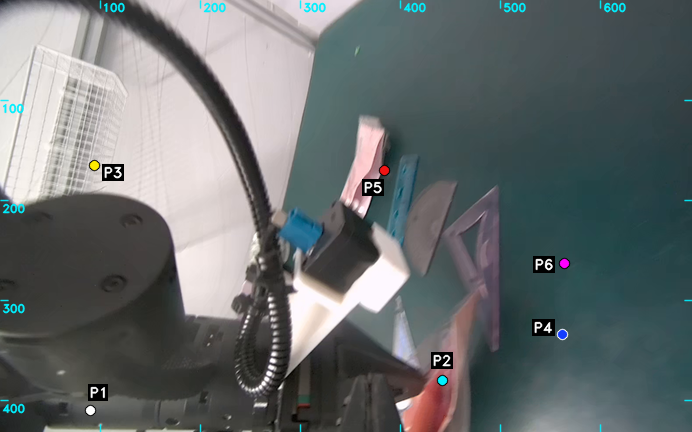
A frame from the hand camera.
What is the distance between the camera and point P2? Approx. 8.3 in
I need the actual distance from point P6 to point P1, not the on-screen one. Approx. 12.2 in
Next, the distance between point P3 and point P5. Approx. 20.6 in
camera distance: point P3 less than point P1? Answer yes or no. No
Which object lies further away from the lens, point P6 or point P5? Point P5
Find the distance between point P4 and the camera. Approx. 7.9 in
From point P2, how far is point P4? Approx. 3.6 in
